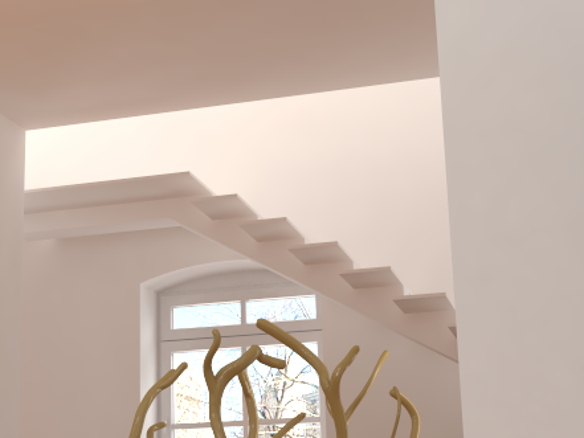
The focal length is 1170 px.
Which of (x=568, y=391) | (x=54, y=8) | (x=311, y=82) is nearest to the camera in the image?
(x=568, y=391)

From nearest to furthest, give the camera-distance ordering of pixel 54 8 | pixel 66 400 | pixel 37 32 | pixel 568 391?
pixel 568 391 → pixel 54 8 → pixel 37 32 → pixel 66 400

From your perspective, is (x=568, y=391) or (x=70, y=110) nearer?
(x=568, y=391)

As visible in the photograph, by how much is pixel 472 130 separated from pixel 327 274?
19.7ft

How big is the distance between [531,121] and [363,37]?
16.6 ft

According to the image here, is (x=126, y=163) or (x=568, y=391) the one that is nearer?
(x=568, y=391)

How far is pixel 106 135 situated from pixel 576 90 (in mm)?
7593

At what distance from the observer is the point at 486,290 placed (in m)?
1.19

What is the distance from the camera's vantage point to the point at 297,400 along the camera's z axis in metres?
9.91

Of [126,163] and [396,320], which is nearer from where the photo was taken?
[396,320]

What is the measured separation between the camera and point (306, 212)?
8077 mm

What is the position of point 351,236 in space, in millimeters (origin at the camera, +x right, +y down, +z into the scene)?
(400, 117, 7958)

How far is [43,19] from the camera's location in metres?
5.84

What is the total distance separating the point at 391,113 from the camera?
8112mm

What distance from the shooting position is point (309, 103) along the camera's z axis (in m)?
8.28

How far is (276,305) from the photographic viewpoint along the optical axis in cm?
1017

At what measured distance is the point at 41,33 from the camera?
601 cm

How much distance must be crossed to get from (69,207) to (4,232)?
82 centimetres

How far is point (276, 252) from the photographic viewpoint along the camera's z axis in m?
7.35

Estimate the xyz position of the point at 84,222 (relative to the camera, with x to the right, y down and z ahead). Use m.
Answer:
(-1.38, 0.03, 7.73)

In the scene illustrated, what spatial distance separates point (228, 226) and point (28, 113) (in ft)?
4.71

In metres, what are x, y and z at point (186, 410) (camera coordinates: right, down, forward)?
(-0.92, 1.67, 10.13)

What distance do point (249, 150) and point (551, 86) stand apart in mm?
7106
